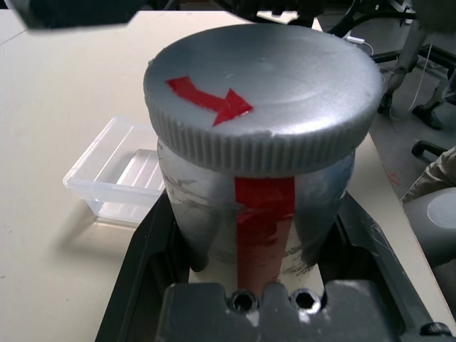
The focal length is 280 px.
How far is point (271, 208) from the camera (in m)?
0.064
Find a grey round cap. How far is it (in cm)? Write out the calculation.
Position in the image: (301, 89)
Edge pixels: (145, 100), (379, 100)
Size in pixels = 379 - 145 = 234 px
Actual size ≈ 5.0 cm
Depth = focal length * actual size / size in pixels = 280 * 5.0 / 234 = 6.0 cm
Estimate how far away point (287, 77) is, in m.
0.064
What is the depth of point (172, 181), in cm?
7.2
